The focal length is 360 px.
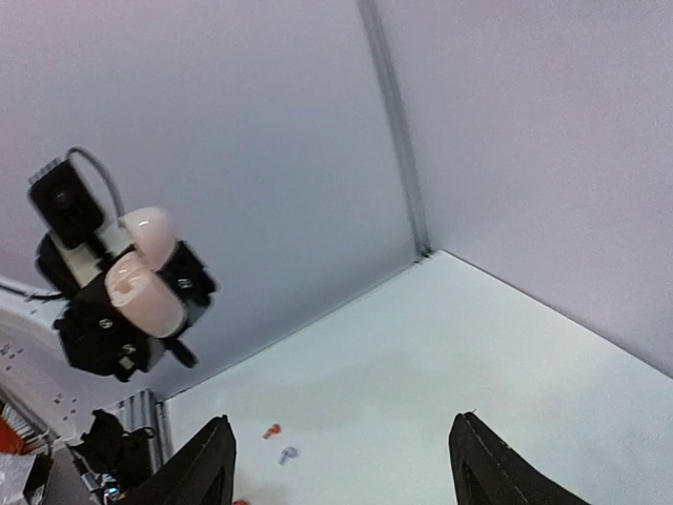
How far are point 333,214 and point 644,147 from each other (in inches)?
22.86

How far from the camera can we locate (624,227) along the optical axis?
0.380 metres

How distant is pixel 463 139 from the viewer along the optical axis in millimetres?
596

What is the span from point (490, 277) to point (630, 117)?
17.40 inches

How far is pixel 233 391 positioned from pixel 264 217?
0.338m

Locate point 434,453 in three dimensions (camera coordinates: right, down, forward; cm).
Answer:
(13.0, 27.2, 41.8)

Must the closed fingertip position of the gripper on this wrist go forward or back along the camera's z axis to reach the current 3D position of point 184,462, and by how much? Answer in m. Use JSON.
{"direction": "back", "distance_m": 0.027}

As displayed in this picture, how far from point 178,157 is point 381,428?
1.801ft

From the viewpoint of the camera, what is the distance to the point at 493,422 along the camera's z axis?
428 mm

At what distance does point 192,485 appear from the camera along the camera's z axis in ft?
0.208

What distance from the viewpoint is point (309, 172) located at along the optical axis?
69.2cm

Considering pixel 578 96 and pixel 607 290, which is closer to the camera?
pixel 578 96

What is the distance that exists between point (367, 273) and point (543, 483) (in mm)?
791

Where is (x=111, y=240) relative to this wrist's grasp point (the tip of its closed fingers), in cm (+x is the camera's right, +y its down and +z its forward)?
(-16.1, -6.0, 12.6)

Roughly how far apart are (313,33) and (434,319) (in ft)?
1.914

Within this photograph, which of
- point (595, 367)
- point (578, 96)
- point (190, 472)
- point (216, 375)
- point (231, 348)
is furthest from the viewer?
point (231, 348)

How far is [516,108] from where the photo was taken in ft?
1.513

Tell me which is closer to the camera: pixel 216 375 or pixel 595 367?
pixel 595 367

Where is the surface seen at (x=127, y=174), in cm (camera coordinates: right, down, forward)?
(-36.1, -13.3, 53.4)

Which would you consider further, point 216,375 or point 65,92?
point 216,375

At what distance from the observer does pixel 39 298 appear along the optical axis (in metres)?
0.295

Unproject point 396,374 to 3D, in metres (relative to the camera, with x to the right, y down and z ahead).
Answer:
(0.096, 0.200, 0.558)

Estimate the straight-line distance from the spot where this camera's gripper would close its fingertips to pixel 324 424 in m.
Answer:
0.469

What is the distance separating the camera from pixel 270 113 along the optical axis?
0.615 meters

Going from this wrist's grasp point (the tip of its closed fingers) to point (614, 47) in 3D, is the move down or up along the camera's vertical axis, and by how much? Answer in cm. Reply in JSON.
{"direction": "up", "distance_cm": 28.6}

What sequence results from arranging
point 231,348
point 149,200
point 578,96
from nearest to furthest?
point 578,96
point 149,200
point 231,348

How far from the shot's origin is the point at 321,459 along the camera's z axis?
456mm
